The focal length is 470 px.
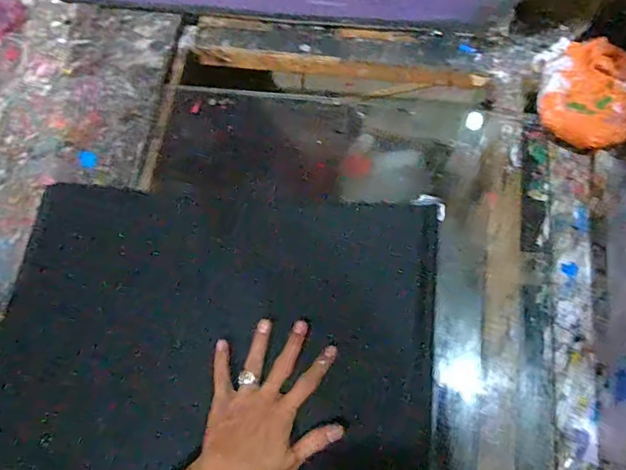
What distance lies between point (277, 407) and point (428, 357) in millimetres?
170

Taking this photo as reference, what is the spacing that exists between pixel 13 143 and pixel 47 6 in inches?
8.39

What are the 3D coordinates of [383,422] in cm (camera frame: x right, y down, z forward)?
(7.6, 19.9, 48.6)

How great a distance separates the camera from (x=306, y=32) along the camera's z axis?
0.643 metres

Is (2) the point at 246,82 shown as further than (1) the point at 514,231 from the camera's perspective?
Yes

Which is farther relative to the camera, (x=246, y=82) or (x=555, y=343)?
(x=246, y=82)

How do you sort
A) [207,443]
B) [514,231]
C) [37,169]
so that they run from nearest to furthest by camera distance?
[207,443] < [514,231] < [37,169]

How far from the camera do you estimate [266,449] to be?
1.481 feet

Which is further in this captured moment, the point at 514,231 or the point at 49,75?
the point at 49,75

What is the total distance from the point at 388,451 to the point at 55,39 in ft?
2.270

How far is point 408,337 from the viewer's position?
0.508 metres

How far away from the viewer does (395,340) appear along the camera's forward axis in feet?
1.664

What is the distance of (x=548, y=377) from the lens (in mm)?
479

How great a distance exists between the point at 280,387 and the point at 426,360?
160mm

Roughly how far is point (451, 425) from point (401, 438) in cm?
5.3

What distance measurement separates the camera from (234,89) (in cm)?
65.6

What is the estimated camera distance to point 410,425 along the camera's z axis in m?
0.483

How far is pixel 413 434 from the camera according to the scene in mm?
480

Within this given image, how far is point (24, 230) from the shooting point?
581mm

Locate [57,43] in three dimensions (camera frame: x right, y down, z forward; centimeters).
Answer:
(-35.4, -26.5, 67.3)

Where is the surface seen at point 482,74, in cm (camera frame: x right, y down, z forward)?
(23.0, -21.5, 62.9)

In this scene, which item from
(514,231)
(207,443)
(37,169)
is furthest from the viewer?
(37,169)

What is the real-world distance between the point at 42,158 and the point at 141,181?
134mm
